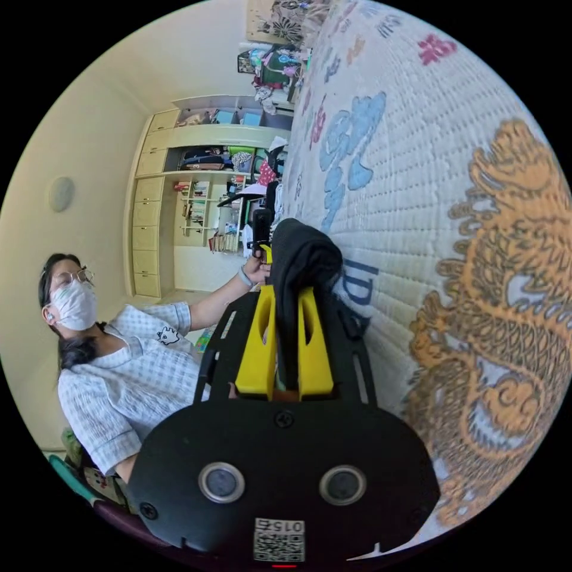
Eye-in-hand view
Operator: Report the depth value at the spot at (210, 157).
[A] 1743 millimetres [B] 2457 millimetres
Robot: A
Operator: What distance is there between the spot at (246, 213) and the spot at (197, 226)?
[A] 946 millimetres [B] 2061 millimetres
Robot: A
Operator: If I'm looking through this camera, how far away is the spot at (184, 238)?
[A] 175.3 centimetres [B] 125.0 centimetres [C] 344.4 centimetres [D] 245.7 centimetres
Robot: D
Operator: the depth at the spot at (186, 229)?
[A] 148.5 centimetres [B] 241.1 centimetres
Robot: B
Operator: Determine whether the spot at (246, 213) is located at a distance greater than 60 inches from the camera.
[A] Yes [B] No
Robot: A
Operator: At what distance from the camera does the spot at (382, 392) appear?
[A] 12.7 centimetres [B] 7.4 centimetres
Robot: B
